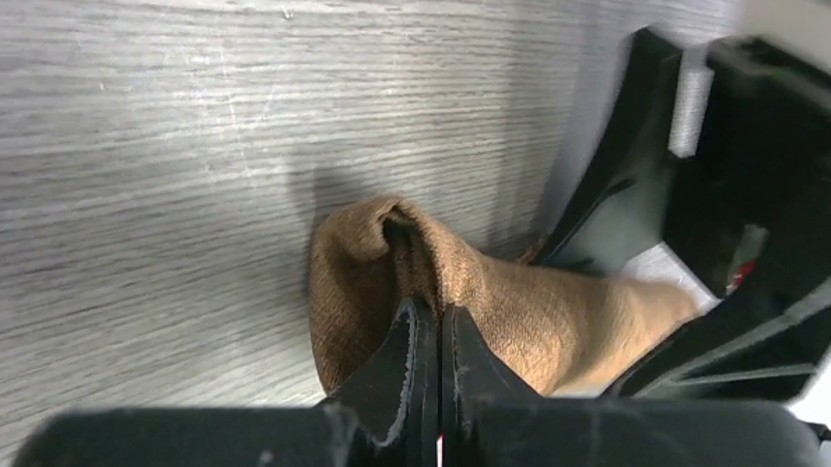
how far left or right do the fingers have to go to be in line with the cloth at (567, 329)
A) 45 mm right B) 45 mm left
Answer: A
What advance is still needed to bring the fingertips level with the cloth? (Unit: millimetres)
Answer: 19 mm
